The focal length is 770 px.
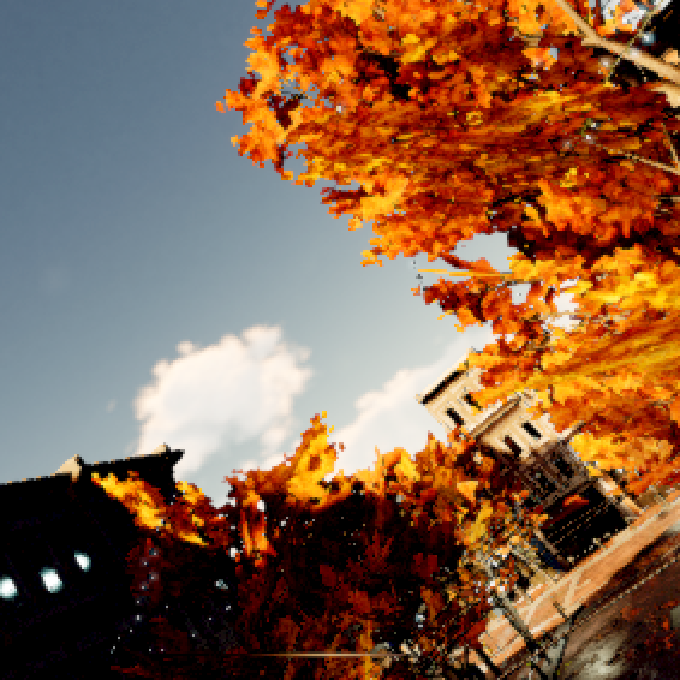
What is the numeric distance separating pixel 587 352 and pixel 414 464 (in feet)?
112

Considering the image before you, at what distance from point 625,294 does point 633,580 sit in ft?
115

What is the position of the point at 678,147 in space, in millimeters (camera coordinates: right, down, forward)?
(2567, -1510, 6458)

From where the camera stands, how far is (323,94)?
1606 centimetres

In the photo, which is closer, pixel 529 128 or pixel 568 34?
pixel 568 34

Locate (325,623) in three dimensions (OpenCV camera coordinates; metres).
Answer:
(-0.50, 7.03, 19.44)

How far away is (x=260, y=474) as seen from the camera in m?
17.6

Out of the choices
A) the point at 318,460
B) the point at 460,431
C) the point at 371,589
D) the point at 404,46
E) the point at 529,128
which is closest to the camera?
the point at 404,46

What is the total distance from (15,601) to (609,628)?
73.9 ft

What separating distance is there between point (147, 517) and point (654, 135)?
51.5ft

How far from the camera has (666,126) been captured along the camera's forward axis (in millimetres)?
4937

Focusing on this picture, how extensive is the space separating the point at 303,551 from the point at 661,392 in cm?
1347

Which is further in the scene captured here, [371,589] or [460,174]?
[371,589]

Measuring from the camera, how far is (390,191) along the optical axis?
8.18 m

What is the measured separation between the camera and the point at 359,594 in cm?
2494

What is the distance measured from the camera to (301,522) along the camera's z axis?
19.2 m

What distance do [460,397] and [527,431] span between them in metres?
4.83

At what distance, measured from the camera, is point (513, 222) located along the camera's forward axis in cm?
509

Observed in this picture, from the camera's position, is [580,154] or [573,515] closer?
[580,154]

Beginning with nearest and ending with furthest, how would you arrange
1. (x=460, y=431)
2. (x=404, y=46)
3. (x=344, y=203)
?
1. (x=404, y=46)
2. (x=344, y=203)
3. (x=460, y=431)

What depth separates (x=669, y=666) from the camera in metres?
22.9

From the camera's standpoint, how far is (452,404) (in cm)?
5577

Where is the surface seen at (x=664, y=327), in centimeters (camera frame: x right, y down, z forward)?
(172, -7, 454)
